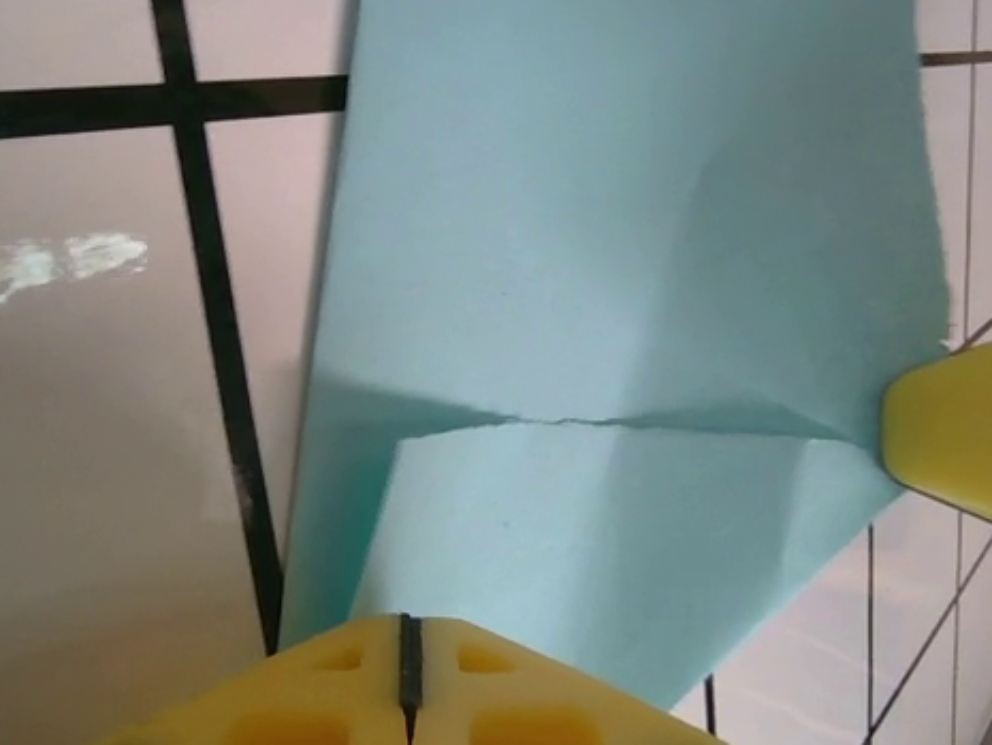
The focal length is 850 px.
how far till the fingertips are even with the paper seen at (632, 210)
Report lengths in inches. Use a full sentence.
Projected onto the approach axis, the distance from the fingertips to the paper seen at (632, 210) comes to 2.6 in.

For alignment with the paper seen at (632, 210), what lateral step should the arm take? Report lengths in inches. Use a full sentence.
The side-to-side move that centers the gripper on the paper seen at (632, 210) is 1.4 in right.

